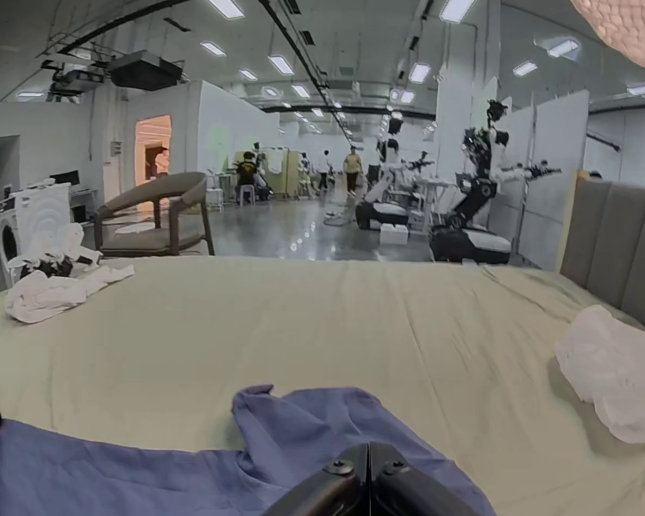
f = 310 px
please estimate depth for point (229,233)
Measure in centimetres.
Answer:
428.4 centimetres.
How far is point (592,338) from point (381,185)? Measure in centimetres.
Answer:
384.2 centimetres.
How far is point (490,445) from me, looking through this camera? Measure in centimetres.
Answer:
24.7 centimetres.
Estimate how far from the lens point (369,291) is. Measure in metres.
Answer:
0.681 metres.
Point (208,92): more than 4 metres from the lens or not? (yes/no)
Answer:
Yes.
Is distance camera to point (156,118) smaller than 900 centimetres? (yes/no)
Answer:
Yes.
